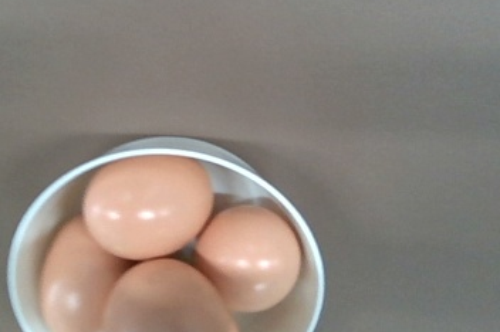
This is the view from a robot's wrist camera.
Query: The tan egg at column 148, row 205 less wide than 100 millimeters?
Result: Yes.
